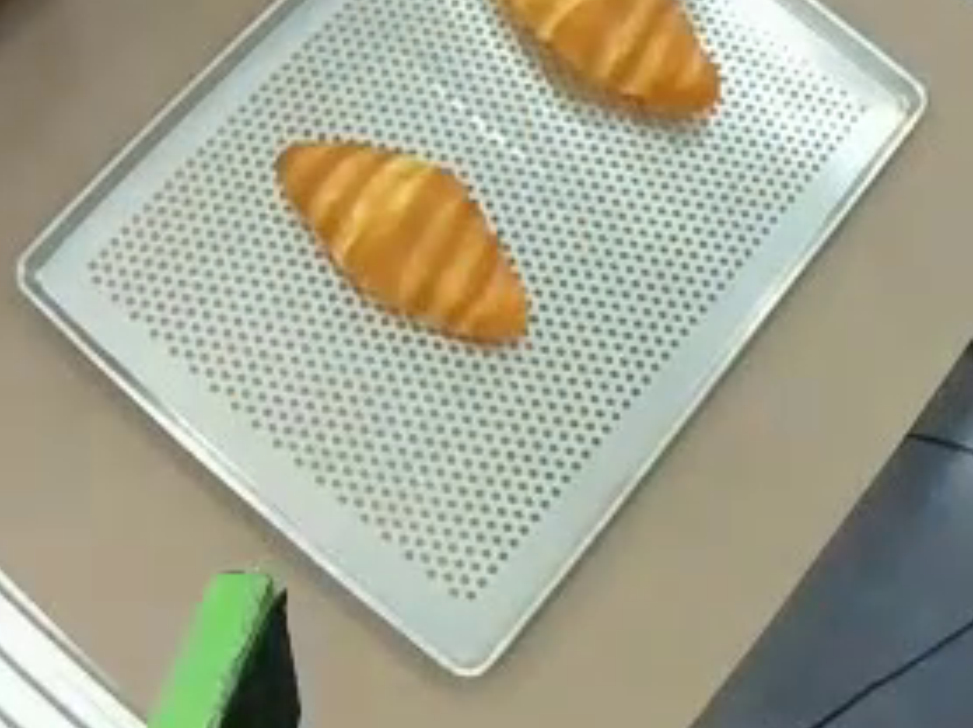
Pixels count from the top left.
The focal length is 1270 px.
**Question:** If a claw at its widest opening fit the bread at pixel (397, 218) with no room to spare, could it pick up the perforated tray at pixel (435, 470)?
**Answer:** no

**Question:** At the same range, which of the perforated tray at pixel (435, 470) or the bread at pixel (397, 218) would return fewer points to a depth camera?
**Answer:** the bread

